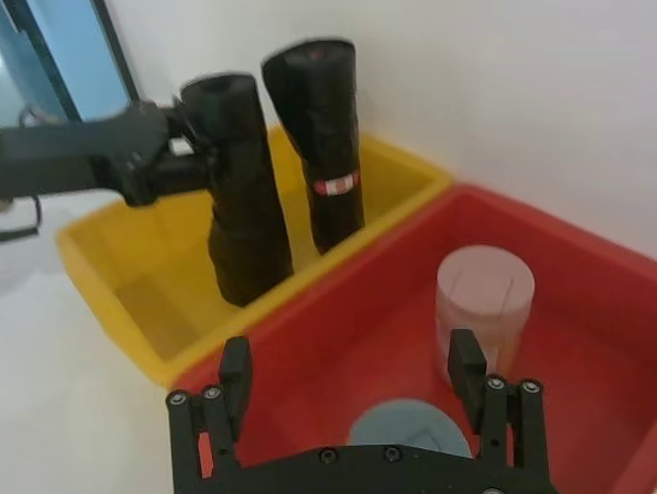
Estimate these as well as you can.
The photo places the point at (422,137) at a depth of 360 mm.
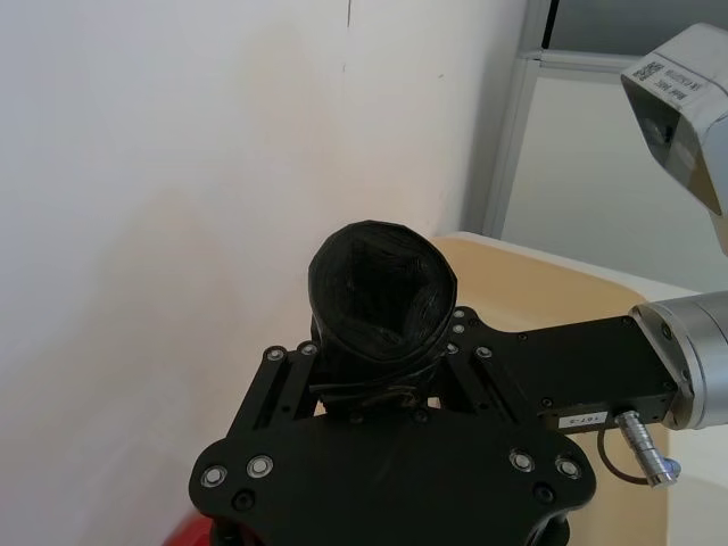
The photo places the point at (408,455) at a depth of 110 mm.
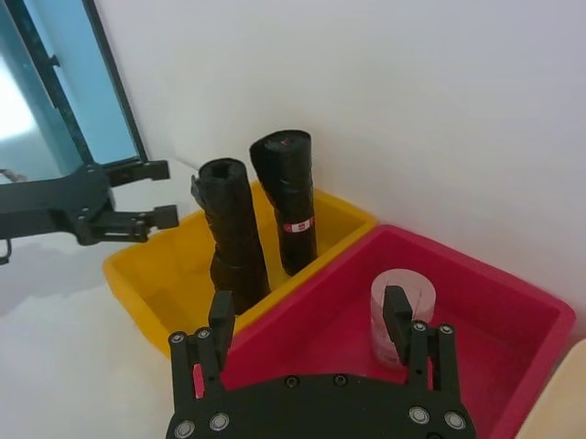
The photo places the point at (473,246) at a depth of 324 mm.
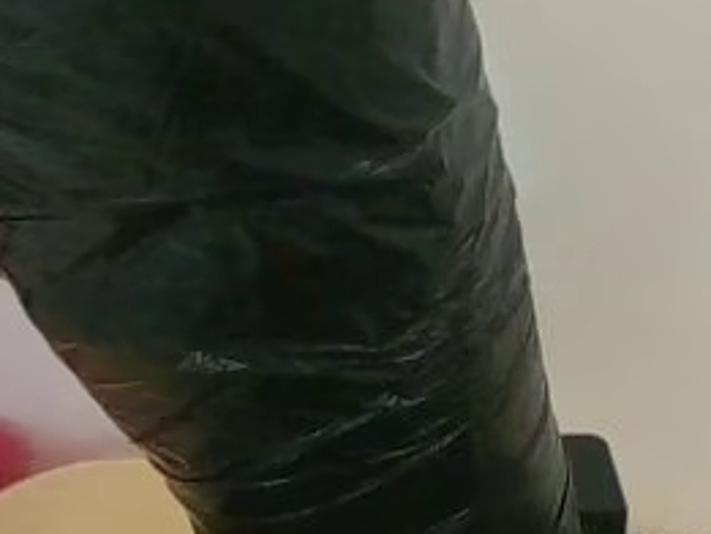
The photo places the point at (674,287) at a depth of 225 mm.
